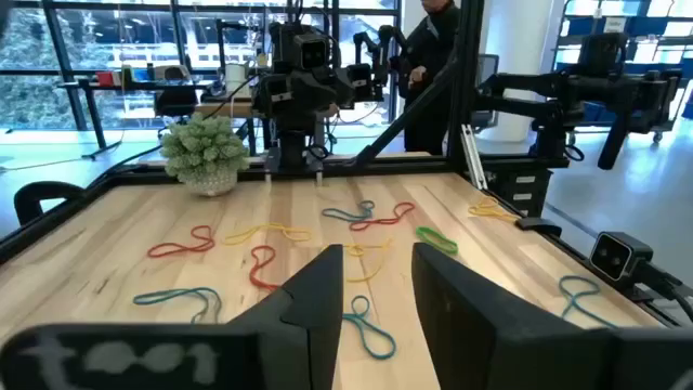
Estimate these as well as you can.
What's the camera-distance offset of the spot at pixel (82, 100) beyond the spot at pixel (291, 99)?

138.8 inches

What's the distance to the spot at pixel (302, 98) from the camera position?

21.5 inches

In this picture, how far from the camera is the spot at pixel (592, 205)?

105.2 inches

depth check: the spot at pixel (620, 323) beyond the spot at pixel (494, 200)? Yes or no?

no

